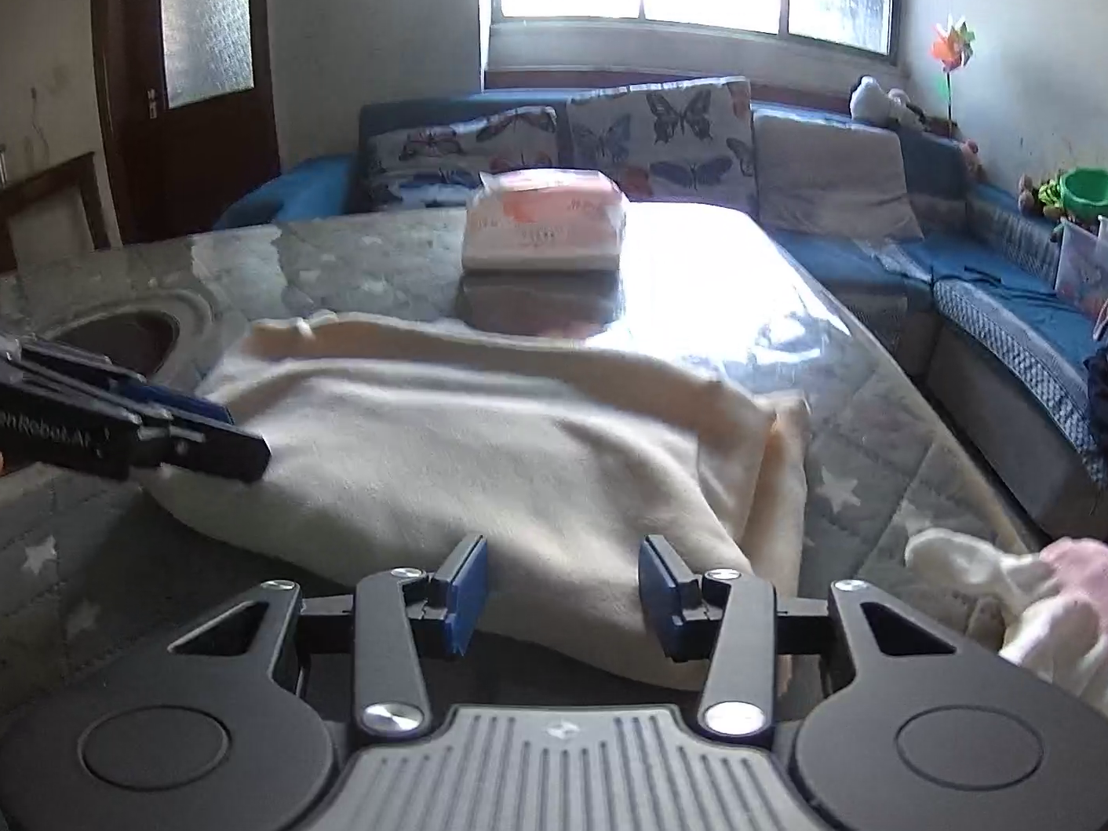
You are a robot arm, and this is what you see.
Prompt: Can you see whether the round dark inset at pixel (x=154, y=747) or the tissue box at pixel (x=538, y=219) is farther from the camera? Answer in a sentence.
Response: Depth comparison of the round dark inset at pixel (x=154, y=747) and the tissue box at pixel (x=538, y=219): the farther is the tissue box.

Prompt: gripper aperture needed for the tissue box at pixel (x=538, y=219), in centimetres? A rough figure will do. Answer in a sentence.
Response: The tissue box at pixel (x=538, y=219) is roughly 12 centimetres across.

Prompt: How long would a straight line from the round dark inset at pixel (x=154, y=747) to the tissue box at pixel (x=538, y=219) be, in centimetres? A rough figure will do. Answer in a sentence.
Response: The distance separating the round dark inset at pixel (x=154, y=747) and the tissue box at pixel (x=538, y=219) is roughly 42 centimetres.

